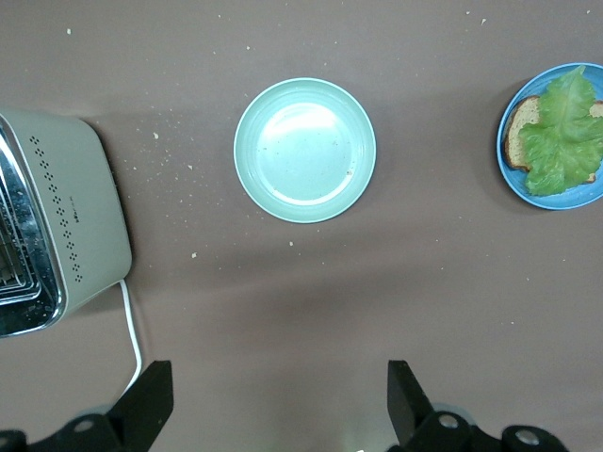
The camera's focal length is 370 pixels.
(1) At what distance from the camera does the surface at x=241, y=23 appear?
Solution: 49.7 cm
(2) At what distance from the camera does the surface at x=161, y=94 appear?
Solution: 51.6 cm
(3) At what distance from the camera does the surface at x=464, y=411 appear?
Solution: 60.9 cm
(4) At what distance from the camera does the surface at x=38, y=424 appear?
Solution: 62.3 cm
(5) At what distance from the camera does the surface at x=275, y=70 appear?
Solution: 50.9 cm
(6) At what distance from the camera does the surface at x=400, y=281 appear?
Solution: 56.8 cm
